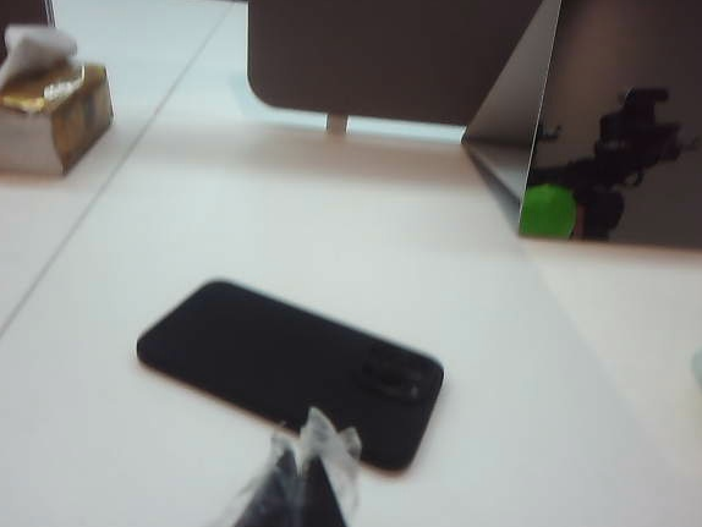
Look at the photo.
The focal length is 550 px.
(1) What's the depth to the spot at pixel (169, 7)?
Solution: 43.6 in
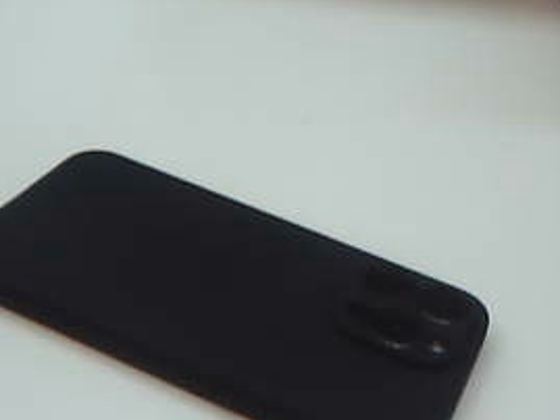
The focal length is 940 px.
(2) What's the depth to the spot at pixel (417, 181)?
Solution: 15.0 in
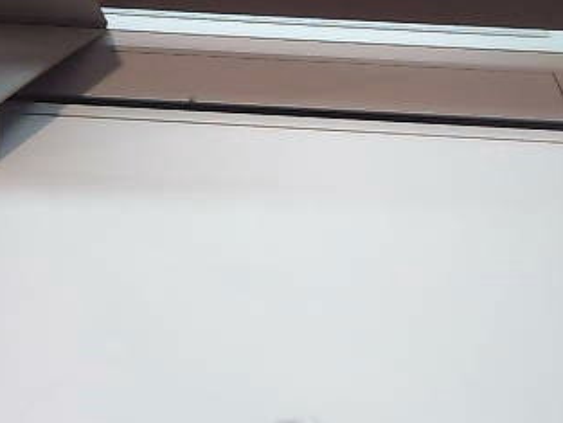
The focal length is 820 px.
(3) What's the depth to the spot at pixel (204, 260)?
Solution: 15.6 in
